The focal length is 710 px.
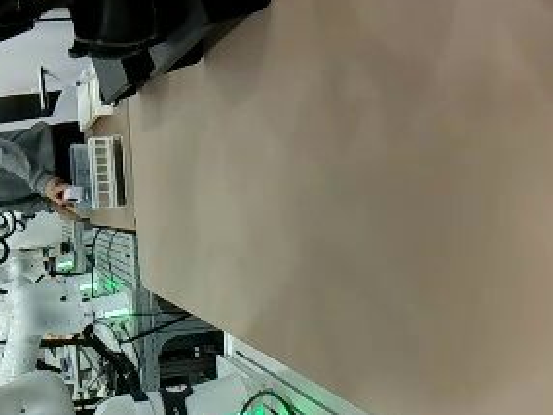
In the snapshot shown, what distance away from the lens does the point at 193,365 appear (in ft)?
6.964

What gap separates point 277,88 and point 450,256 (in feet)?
0.925

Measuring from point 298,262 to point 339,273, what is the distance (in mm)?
79

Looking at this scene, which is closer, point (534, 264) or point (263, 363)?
point (534, 264)

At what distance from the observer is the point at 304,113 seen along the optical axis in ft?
1.901

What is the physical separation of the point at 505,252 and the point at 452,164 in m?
0.065

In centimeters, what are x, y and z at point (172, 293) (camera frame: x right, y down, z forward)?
(-15.8, 13.0, 106.0)

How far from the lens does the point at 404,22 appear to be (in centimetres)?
43.4

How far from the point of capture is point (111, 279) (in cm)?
264.0

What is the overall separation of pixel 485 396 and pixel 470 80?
17.2cm

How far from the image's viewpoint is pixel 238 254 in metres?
0.761

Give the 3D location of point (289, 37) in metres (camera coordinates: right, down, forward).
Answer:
(0.014, -0.146, 0.600)

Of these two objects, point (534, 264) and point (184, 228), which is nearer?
point (534, 264)

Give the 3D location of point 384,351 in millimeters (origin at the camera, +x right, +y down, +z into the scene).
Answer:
(76, 97, 478)

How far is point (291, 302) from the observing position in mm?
631

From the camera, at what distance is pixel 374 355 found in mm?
489

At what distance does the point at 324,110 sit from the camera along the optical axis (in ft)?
1.793

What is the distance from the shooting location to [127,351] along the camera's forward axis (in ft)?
7.467

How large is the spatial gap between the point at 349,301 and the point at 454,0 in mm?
239

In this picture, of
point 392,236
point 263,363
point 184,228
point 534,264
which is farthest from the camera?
point 263,363

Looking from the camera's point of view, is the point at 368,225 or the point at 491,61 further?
the point at 368,225

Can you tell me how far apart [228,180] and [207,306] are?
0.187 m

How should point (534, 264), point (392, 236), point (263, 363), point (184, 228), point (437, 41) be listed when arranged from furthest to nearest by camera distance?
point (263, 363) > point (184, 228) > point (392, 236) > point (437, 41) > point (534, 264)
